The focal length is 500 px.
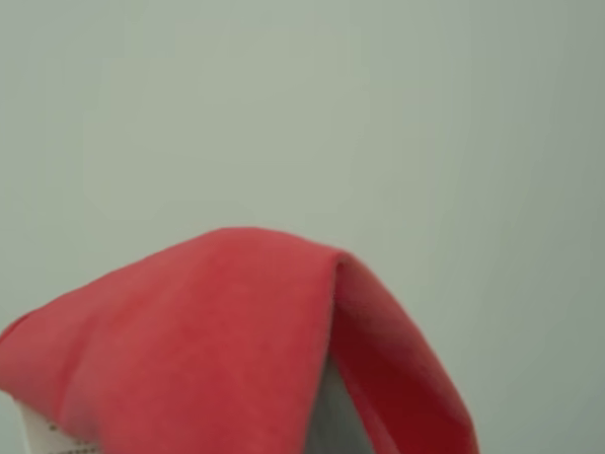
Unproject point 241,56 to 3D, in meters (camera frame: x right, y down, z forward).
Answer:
(-0.054, -0.152, 0.443)

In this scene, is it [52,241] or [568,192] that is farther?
[568,192]

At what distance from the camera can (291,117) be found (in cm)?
46.3

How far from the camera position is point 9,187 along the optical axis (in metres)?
0.437

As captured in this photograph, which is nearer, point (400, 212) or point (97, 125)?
point (97, 125)

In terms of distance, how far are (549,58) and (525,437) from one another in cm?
39.9

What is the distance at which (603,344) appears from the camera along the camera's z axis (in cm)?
57.0

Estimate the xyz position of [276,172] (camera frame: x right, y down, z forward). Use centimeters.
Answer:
(-2.5, -5.1, 47.5)

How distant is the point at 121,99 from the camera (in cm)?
43.7

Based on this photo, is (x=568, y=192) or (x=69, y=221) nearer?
(x=69, y=221)

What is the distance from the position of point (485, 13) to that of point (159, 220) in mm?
350

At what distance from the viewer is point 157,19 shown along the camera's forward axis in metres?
0.427

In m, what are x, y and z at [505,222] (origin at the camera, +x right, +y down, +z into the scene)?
(0.199, -0.005, 0.524)

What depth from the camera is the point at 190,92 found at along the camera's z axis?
1.463 feet

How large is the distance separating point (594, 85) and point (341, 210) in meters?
0.262

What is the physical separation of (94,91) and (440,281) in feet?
1.254

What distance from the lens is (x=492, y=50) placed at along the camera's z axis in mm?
475

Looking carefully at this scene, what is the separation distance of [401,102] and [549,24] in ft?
0.483

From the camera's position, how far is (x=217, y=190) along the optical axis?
0.471 metres

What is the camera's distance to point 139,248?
47.1cm

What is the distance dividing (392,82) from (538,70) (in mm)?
136
